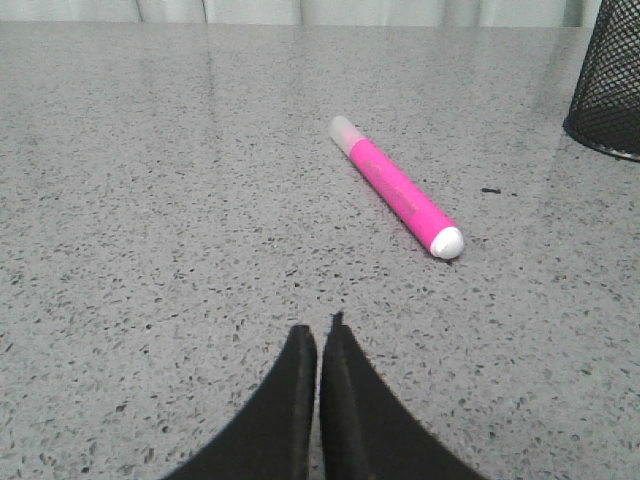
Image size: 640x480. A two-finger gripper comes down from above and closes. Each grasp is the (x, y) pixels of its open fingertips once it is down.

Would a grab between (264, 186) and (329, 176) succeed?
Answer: No

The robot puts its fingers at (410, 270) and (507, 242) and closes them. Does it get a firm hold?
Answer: No

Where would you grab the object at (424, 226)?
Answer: [[347, 182], [408, 172]]

